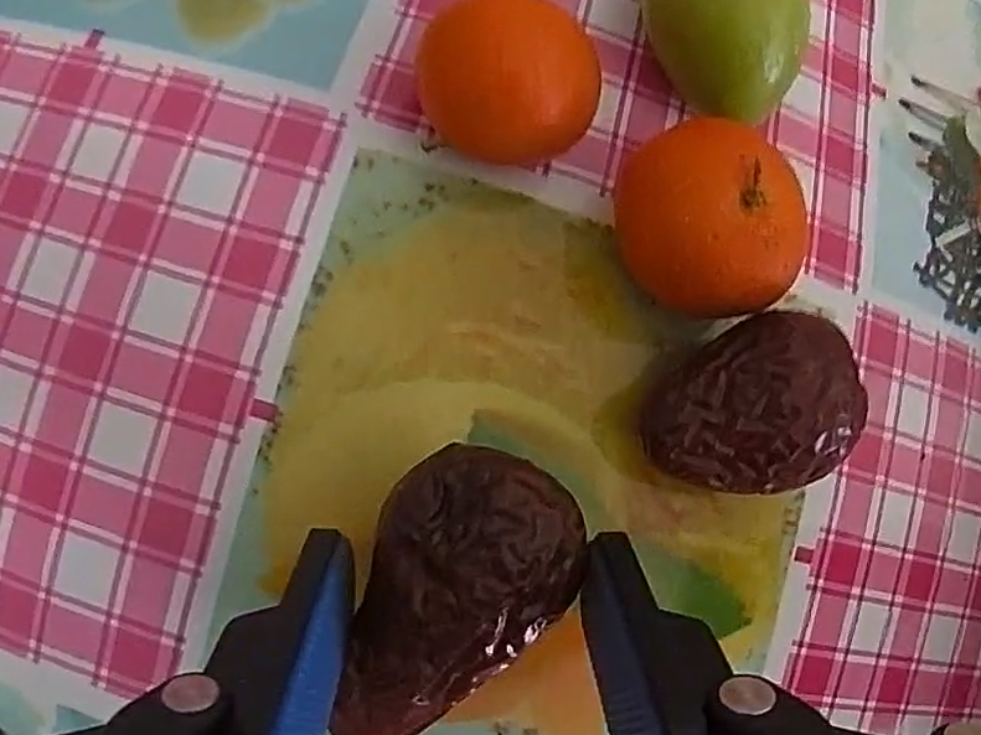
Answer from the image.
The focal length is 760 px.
The breadth of the wrinkled brown fruit at (x=476, y=559) is about 2.7 cm.
In the real scene, the wrinkled brown fruit at (x=476, y=559) and the green fruit at (x=724, y=0) are separated by 11.7 cm, point to point.
Of the green fruit at (x=724, y=0) and the wrinkled brown fruit at (x=476, y=559), the one nearer the lens is the wrinkled brown fruit.
